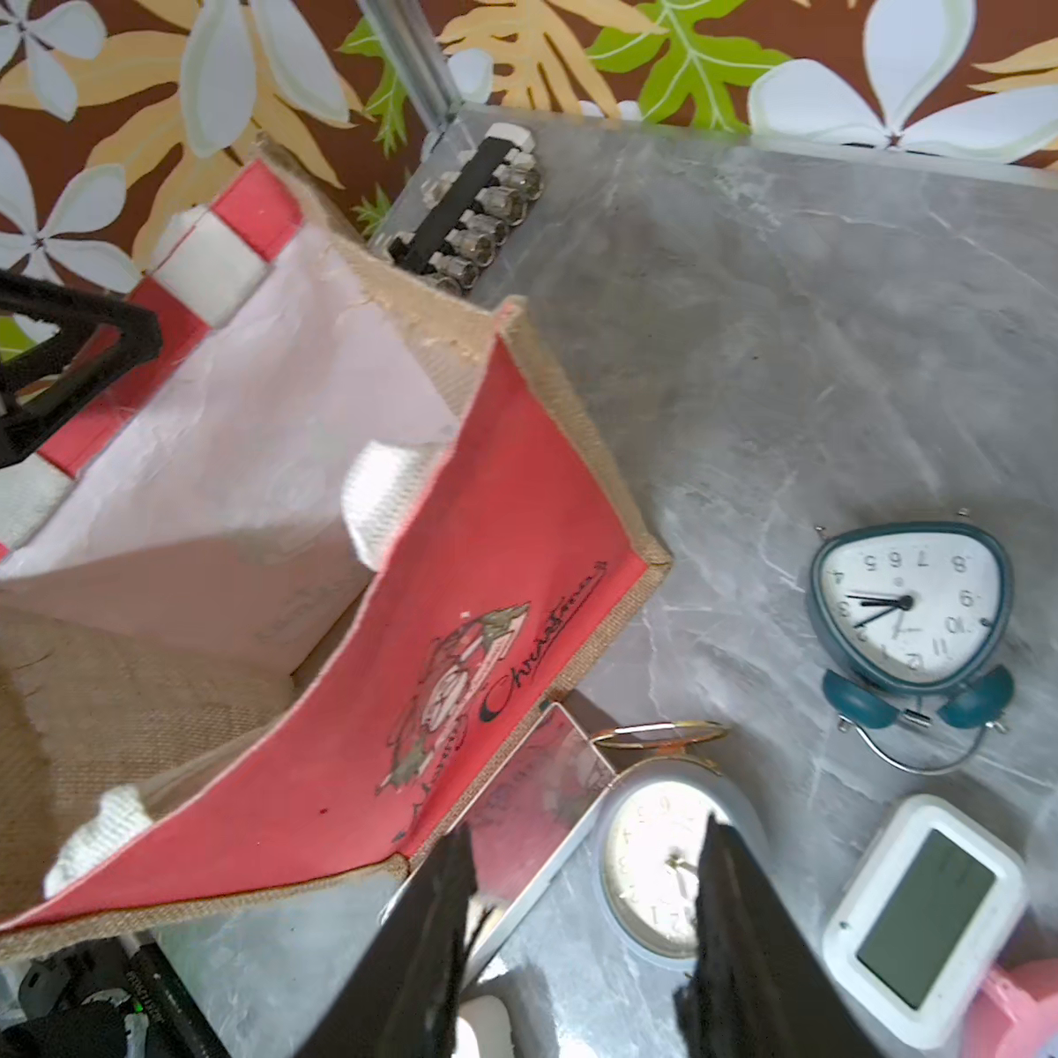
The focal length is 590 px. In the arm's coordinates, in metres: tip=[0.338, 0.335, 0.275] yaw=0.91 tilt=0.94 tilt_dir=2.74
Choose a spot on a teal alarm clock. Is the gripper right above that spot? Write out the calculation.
Teal alarm clock: pixel (907, 609)
Where the gripper would land: (729, 835)
Gap right in the image ≈ 0.099 m
Gap up in the image ≈ 0.095 m
Image right, in the arm's axes = (cos(yaw), sin(yaw)) = (cos(0.91), sin(0.91)) = (0.614, 0.790)
Image up, in the arm's axes = (-sin(yaw), cos(yaw)) = (-0.790, 0.614)
Move = gap right * image right + gap up * image up = 0.099 * (0.614, 0.790) + 0.095 * (-0.790, 0.614) = (-0.014, 0.137) m
Goal = tip + move = (0.338, 0.335) + (-0.014, 0.137) = (0.324, 0.472) m
Distance to move = sqrt((-0.014)^2 + 0.137^2) = 0.138 m
Lined up (within 0.02 m)? 0.138 >= 0.02, so no
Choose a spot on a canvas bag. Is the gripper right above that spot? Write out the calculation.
Canvas bag: pixel (477, 587)
Where the gripper would land: (729, 835)
Gap right in the image ≈ -0.081 m
Gap up in the image ≈ 0.090 m
Image right, in the arm's axes = (cos(yaw), sin(yaw)) = (cos(0.91), sin(0.91)) = (0.614, 0.790)
Image up, in the arm's axes = (-sin(yaw), cos(yaw)) = (-0.790, 0.614)
Move = gap right * image right + gap up * image up = -0.081 * (0.614, 0.790) + 0.090 * (-0.790, 0.614) = (-0.121, -0.009) m
Goal = tip + move = (0.338, 0.335) + (-0.121, -0.009) = (0.217, 0.326) m
Distance to move = sqrt((-0.121)^2 + (-0.009)^2) = 0.121 m
Lined up (within 0.02 m)? 0.121 >= 0.02, so no
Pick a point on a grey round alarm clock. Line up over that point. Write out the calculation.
Grey round alarm clock: pixel (650, 871)
Where the gripper would land: (729, 835)
Gap right in the image ≈ -0.035 m
Gap up in the image ≈ -0.015 m
Image right, in the arm's axes = (cos(yaw), sin(yaw)) = (cos(0.91), sin(0.91)) = (0.614, 0.790)
Image up, in the arm's axes = (-sin(yaw), cos(yaw)) = (-0.790, 0.614)
Move = gap right * image right + gap up * image up = -0.035 * (0.614, 0.790) + (-0.015) * (-0.790, 0.614) = (-0.010, -0.037) m
Goal = tip + move = (0.338, 0.335) + (-0.010, -0.037) = (0.328, 0.298) m
Distance to move = sqrt((-0.010)^2 + (-0.037)^2) = 0.038 m
Lined up to begin with (within 0.02 m)? 0.038 >= 0.02, so no
